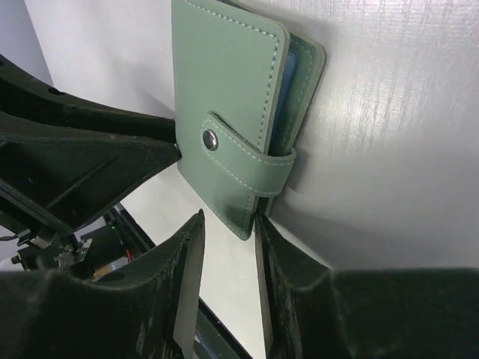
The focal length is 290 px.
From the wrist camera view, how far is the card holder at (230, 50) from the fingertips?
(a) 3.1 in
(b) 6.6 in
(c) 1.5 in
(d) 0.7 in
(a) 3.1 in
